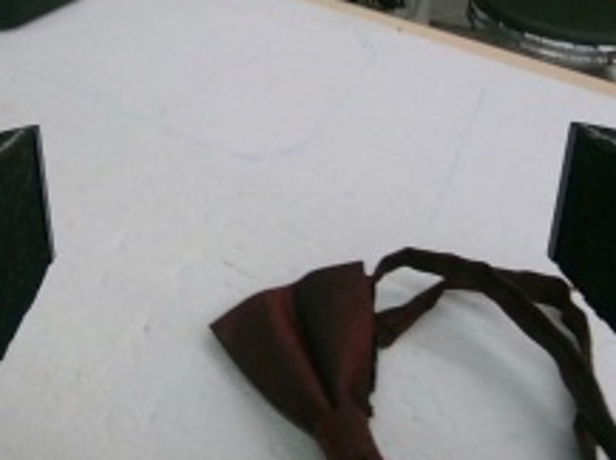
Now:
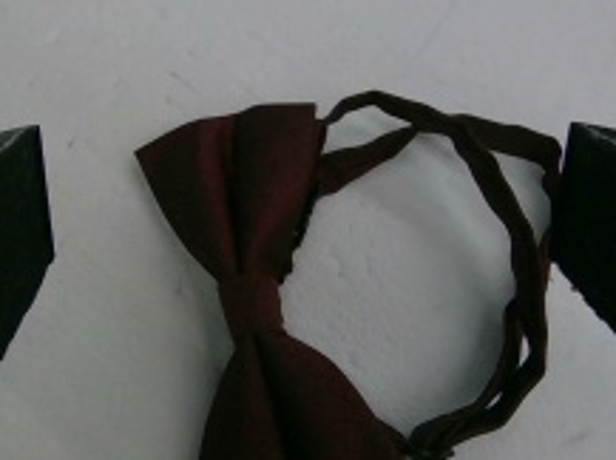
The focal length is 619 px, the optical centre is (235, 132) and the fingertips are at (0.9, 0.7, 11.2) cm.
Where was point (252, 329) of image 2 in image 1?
[359, 455]
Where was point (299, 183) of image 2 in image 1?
[365, 325]
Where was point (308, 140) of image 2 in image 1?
[364, 290]
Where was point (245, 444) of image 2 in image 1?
out of view
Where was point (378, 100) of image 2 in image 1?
[410, 259]
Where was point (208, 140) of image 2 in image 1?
[275, 304]
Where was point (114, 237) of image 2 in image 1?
[202, 405]
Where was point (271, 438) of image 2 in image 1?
out of view
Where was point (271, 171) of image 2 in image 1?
[338, 319]
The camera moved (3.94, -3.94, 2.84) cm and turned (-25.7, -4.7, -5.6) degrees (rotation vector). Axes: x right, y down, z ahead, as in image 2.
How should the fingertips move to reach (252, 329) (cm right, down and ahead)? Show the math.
Match in image 1: (359, 455)
Lens distortion: small
Corrected for the turn = (359, 455) rotated by (25.7, 4.7, 5.6) degrees = (379, 166)
Parallax in y = 166 - 329 = -163 px
Pixels from centre = 166 - 132 = 34 px
Depth = (focal length * move down - pixels from centre * move ahead) / parallax = (619 * (-3.94) - 34 * 2.84) / (-163) = (-2438.86 - 96.56) / (-163) = -2535.42 / (-163) = 15.6 cm
Right of the camera = (x - centre x) * depth / focal length = (252 - 235) * 15.6 / 619 = 0.4 cm
Down from the camera = (y - centre y) * depth / focal length = (329 - 132) * 15.6 / 619 = 5.0 cm
Offset = (right, down, depth) - fingertips = (0.4, 5.0, 15.6) - (0.9, 0.7, 11.2) = (-0.5, 4.3, 4.4) cm
Between the fingers? no
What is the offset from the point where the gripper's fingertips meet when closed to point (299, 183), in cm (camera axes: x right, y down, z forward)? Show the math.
Match in image 1: (365, 325)
Lens distortion: small
Corrected for the turn = (365, 325) rotated by (25.7, 4.7, 5.6) degrees = (408, 56)
Parallax in y = 56 - 183 = -127 px
Pixels from centre = 56 - 132 = -76 px
Depth = (focal length * move down - pixels from centre * move ahead) / parallax = (619 * (-3.94) - (-76) * 2.84) / (-127) = (-2438.86 - (-215.84)) / (-127) = -2223.02 / (-127) = 17.5 cm
Right of the camera = (x - centre x) * depth / focal length = (299 - 235) * 17.5 / 619 = 1.8 cm
Down from the camera = (y - centre y) * depth / focal length = (183 - 132) * 17.5 / 619 = 1.4 cm
Offset = (right, down, depth) - fingertips = (1.8, 1.4, 17.5) - (0.9, 0.7, 11.2) = (0.9, 0.7, 6.3) cm
Between the fingers? no
